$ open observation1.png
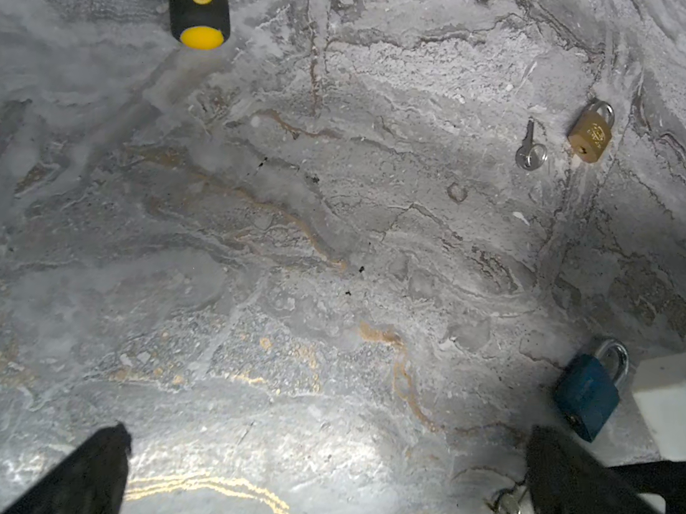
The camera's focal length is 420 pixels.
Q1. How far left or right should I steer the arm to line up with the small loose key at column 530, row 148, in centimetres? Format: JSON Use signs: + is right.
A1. {"right_cm": 13.3}

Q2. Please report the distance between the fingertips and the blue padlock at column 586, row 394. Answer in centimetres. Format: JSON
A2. {"value_cm": 23.4}

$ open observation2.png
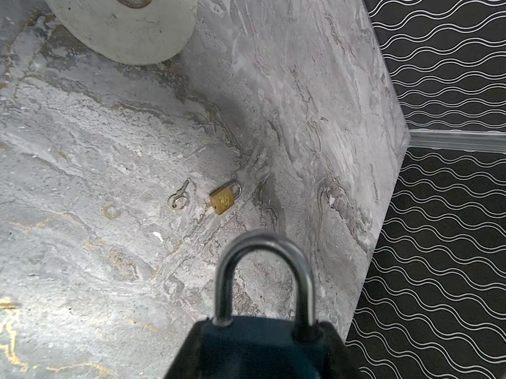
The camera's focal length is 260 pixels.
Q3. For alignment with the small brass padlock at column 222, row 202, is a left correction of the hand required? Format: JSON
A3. {"value": true}

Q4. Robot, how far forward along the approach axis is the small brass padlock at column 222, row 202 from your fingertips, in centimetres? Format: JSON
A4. {"value_cm": 20.2}

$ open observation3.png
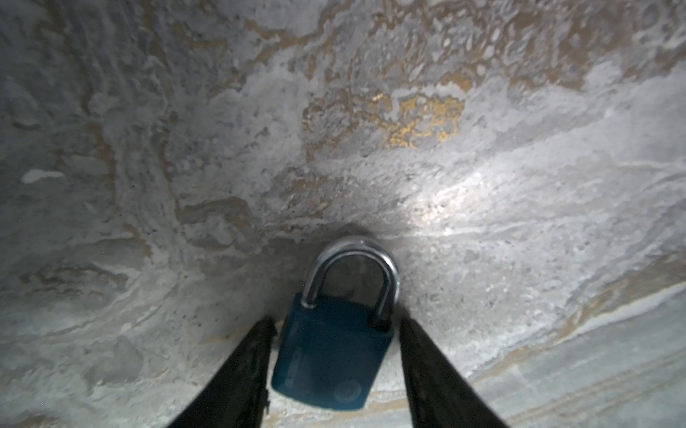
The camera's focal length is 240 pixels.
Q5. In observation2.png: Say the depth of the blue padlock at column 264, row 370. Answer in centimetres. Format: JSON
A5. {"value_cm": 7.0}

